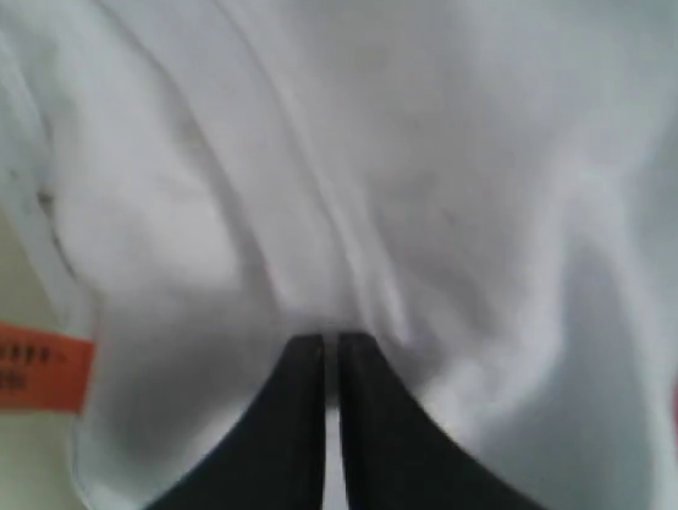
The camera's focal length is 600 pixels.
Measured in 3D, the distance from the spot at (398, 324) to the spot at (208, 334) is 39mm.
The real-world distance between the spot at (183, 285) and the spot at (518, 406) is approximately 72mm.
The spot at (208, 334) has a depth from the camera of 122mm.
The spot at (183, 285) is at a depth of 120mm.
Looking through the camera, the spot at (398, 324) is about 123mm away.
